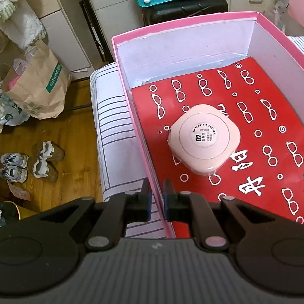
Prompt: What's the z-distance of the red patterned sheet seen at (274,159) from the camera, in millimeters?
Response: approximately 204 mm

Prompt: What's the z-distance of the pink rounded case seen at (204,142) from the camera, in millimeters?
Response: approximately 216 mm

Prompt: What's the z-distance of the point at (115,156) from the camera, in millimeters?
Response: approximately 257 mm

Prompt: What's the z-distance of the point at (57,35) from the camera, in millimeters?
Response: approximately 886 mm

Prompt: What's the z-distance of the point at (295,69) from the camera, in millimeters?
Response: approximately 180 mm

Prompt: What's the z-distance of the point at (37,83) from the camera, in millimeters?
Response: approximately 782 mm

